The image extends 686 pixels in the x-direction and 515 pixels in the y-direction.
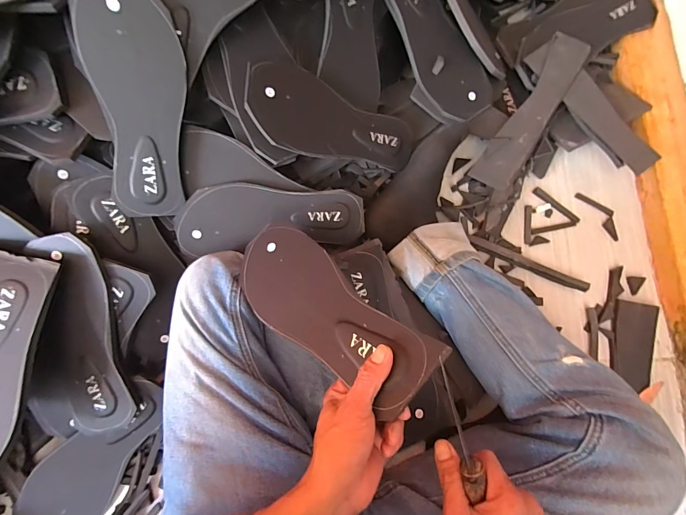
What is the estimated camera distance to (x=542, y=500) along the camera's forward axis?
336 millimetres

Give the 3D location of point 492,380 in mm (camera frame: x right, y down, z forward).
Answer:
(183, 150, 414)

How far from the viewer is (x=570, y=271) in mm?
541

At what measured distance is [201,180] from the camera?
45.8 centimetres

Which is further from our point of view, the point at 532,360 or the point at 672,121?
the point at 672,121

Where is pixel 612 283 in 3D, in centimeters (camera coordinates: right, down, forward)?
(42.4, 4.1, 53.4)

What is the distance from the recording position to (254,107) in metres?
0.421

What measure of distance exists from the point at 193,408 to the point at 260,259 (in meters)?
0.180

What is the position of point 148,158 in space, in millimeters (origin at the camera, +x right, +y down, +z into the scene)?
(-236, -120, 413)

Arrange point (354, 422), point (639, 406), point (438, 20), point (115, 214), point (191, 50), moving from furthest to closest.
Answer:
point (438, 20) > point (115, 214) > point (191, 50) > point (639, 406) > point (354, 422)

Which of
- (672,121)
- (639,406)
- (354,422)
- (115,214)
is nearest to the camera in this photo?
(354,422)

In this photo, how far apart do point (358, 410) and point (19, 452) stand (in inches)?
19.99

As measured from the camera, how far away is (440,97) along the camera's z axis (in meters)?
0.513

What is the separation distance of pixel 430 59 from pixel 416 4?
0.073m

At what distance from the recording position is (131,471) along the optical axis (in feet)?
1.523

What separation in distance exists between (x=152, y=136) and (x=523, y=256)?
551 millimetres

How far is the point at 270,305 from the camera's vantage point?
37.0cm

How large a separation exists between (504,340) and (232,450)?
333 mm

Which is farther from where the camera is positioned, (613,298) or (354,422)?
(613,298)

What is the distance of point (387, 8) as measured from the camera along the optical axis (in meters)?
0.487

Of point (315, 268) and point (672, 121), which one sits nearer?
point (315, 268)

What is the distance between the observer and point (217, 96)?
421 mm

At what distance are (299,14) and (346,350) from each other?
431 mm
